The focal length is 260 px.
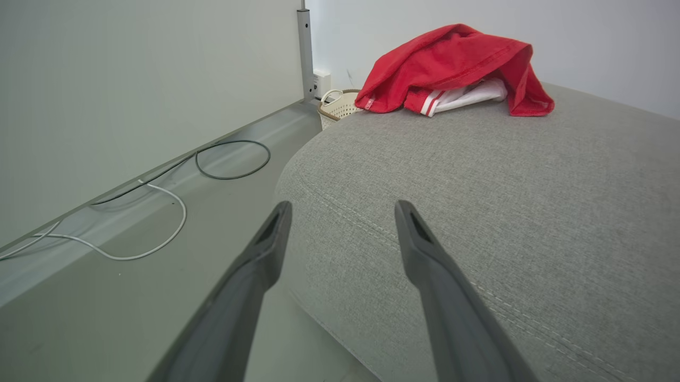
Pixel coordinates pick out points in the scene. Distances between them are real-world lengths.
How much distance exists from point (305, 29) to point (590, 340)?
896mm

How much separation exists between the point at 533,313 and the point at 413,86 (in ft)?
0.868

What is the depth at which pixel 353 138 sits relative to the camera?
0.291 metres

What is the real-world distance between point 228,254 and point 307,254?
1.039 ft

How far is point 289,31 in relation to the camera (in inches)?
28.62

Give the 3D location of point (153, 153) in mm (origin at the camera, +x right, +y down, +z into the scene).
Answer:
(-432, -115, 582)

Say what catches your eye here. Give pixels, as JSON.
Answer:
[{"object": "white cable", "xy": [185, 213]}]

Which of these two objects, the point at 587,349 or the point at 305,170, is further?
the point at 305,170

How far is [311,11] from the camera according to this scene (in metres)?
0.813

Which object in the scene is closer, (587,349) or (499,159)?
(587,349)

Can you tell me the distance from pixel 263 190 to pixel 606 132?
627 millimetres

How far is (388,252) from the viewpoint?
21.4 cm

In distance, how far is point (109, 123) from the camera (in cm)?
49.4

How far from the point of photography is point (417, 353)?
0.702 ft

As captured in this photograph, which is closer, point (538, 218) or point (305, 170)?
point (538, 218)

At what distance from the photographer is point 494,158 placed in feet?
0.790

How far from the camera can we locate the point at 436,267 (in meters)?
0.076

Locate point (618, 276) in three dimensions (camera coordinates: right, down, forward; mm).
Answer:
(193, 51, 163)
